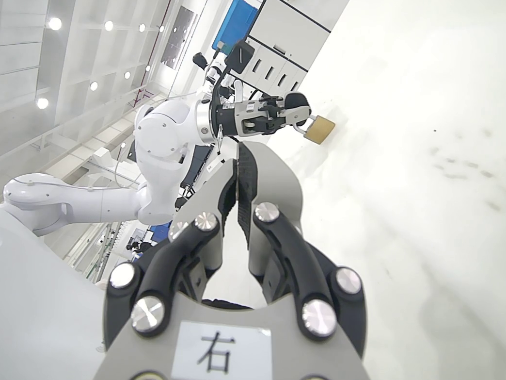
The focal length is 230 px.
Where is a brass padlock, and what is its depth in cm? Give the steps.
Location: (321, 128)
Endpoints: (307, 139), (319, 116)
Apparent size = sqrt((319 - 307)**2 + (139 - 116)**2) = 26 px
True size ~ 4.1 cm
Depth = focal length * true size / apparent size = 230 * 4.1 / 26 = 36.3 cm
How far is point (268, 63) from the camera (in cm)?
187.7
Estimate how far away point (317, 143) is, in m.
0.39
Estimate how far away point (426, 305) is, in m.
0.15
